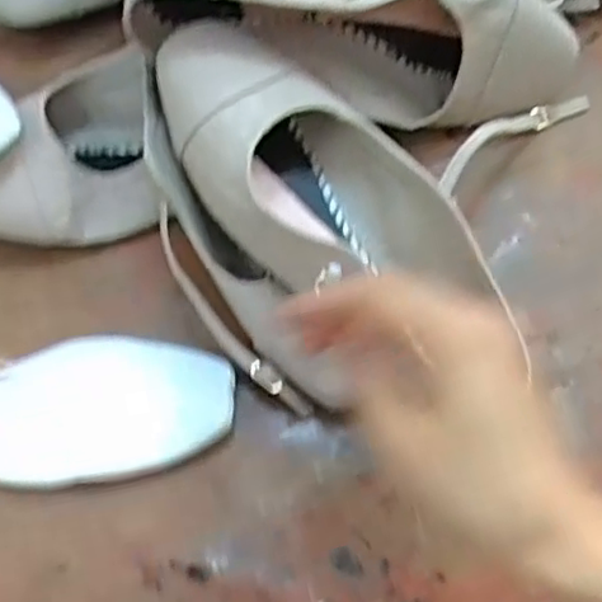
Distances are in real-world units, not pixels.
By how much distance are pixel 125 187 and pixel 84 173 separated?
2.3cm

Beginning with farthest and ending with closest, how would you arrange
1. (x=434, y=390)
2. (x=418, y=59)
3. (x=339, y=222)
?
(x=418, y=59) → (x=339, y=222) → (x=434, y=390)

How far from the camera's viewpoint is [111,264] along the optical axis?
1.573 feet

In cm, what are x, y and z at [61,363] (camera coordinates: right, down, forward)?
(-12.9, 3.4, 43.6)

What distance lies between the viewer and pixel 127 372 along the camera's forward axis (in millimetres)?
433

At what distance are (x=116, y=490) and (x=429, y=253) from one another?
203mm

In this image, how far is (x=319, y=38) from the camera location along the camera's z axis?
0.467m

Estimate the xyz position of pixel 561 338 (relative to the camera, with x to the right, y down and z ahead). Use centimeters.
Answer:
(14.4, 2.1, 44.4)

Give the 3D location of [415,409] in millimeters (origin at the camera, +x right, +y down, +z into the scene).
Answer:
(39, 37, 270)

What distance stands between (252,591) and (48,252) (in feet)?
0.756

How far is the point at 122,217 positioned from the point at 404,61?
0.192 meters

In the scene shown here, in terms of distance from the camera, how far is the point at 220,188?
40.9 centimetres

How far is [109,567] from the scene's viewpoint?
0.401 m

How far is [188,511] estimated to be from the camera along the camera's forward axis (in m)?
0.410

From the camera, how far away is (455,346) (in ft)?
0.876

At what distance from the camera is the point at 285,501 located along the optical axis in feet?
1.353

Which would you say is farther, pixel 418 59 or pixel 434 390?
pixel 418 59

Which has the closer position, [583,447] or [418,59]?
[583,447]

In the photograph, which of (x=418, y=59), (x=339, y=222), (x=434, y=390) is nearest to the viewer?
(x=434, y=390)

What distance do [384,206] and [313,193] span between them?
40 mm

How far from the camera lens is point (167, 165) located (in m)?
0.426

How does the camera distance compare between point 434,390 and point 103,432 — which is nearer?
point 434,390

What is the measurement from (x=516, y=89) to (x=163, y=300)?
0.241 metres
